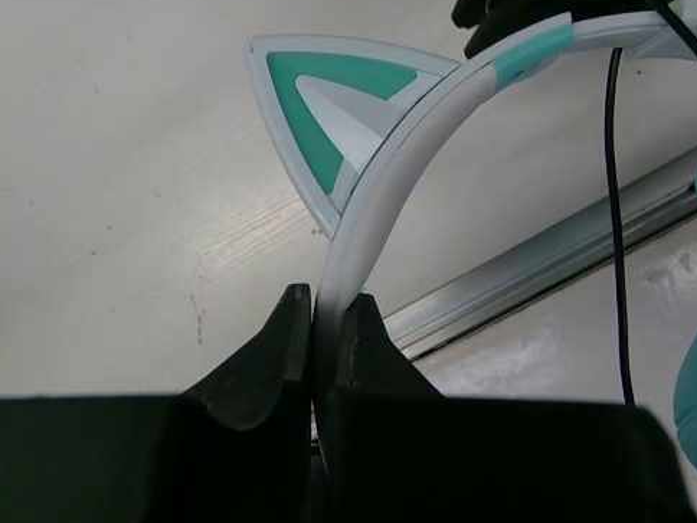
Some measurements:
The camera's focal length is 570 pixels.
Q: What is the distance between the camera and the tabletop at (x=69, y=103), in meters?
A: Roughly 0.452m.
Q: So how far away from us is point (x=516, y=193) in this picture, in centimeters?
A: Roughly 41.1cm.
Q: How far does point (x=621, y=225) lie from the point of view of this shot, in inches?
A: Roughly 15.7in.
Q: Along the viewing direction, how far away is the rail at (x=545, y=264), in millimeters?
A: Roughly 416mm.
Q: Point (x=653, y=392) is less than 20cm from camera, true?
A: Nope.
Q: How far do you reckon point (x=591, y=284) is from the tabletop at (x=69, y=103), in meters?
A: Roughly 0.429m.
